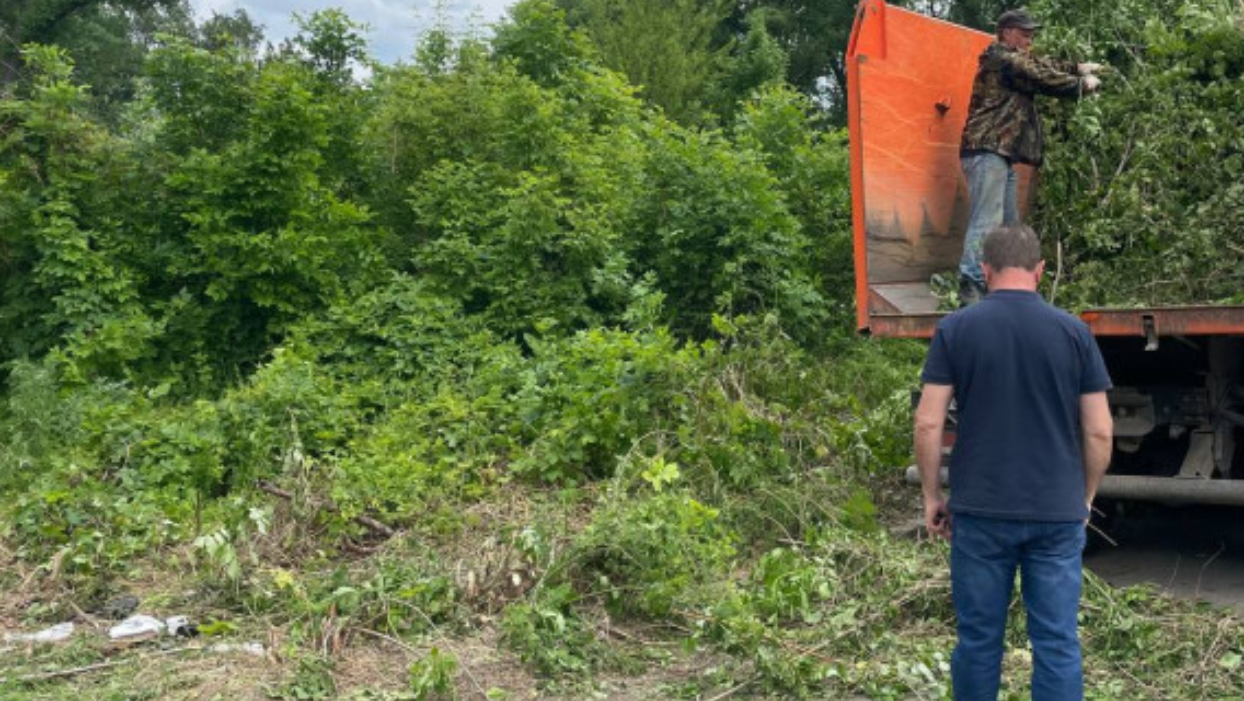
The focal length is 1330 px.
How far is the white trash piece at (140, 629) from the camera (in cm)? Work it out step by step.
Edges: (107, 633), (165, 624)
Real size ≈ 22.1 cm
Apparent size = √((165 − 107)² + (633 − 624)²) = 59 px
Depth = focal length × real size / apparent size = 1330 × 22.1 / 59 = 498.2 cm
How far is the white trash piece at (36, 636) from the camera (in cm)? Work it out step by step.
Edges: (8, 642), (75, 628)
Real size ≈ 26.5 cm
Apparent size = √((75 − 8)² + (642 − 628)²) = 68 px
Depth = focal length × real size / apparent size = 1330 × 26.5 / 68 = 518.3 cm
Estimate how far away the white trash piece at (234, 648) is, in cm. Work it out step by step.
Edges: (204, 647), (265, 652)
Real size ≈ 22.3 cm
Apparent size = √((265 − 204)² + (652 − 647)²) = 61 px
Depth = focal length × real size / apparent size = 1330 × 22.3 / 61 = 486.2 cm
